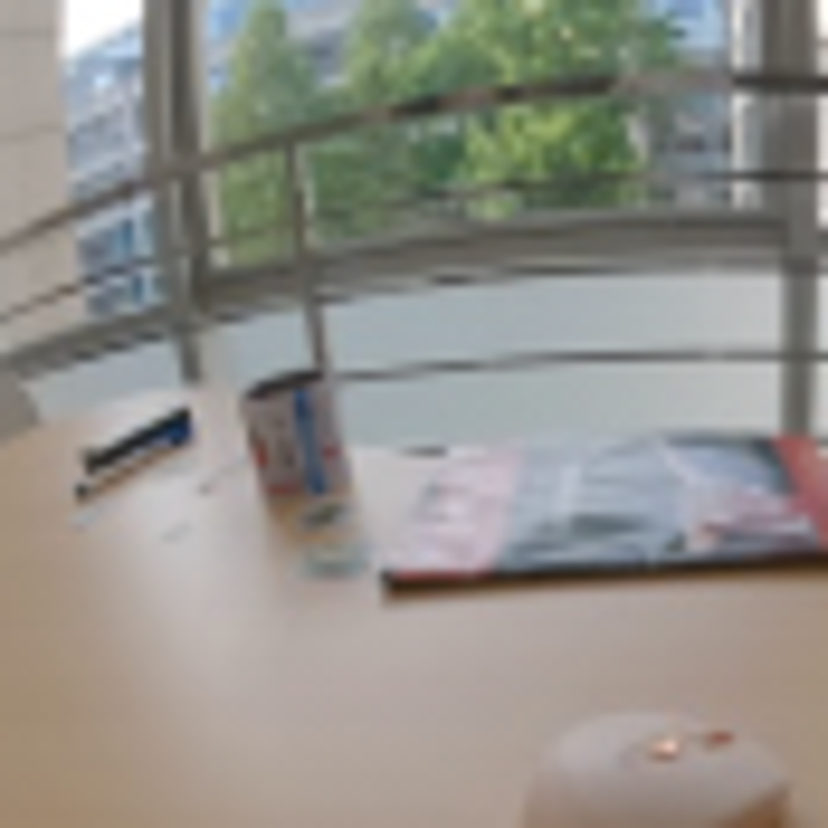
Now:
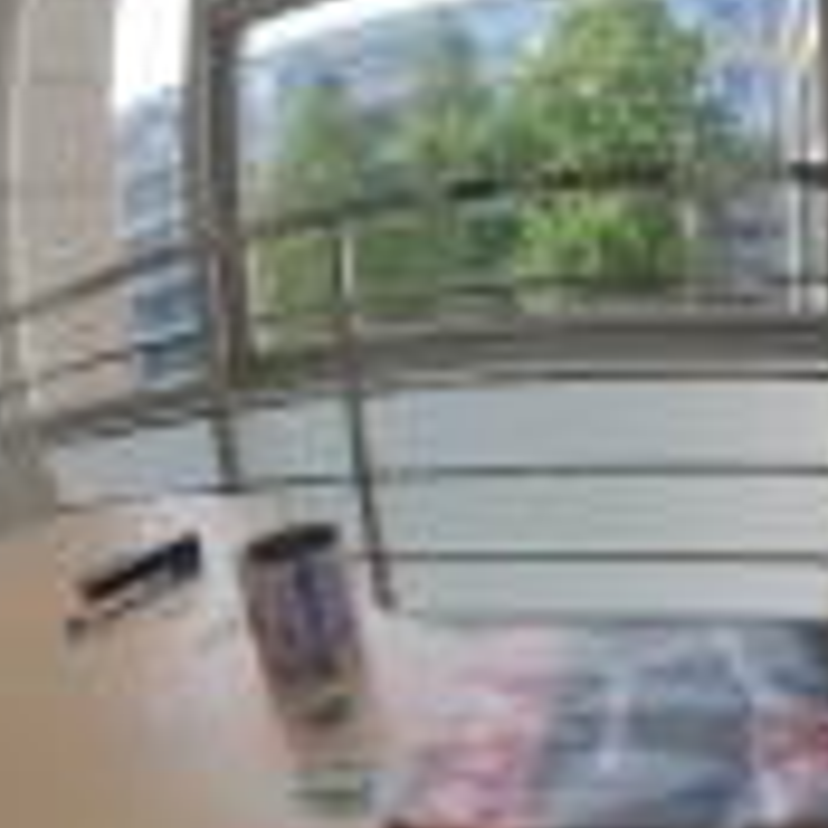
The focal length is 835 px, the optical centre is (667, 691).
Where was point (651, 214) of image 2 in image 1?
[596, 128]
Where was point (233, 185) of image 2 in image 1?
[193, 116]
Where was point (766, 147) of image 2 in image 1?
[711, 60]
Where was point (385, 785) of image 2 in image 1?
[375, 552]
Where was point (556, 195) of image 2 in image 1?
[501, 110]
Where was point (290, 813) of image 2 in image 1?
[294, 583]
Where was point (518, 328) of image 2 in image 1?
[468, 233]
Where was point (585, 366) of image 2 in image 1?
[534, 265]
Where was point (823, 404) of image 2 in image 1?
[764, 294]
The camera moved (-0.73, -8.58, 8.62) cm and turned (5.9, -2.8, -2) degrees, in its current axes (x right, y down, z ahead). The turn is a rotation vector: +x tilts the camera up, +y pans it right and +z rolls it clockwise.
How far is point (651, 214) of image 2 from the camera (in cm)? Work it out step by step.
Match in image 1: (596, 128)
Lens distortion: too large to triangulate
Depth by eye ≈ 153.0 cm
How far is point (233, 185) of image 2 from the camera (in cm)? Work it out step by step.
Match in image 1: (193, 116)
Lens distortion: too large to triangulate
Depth by eye ≈ 154.9 cm
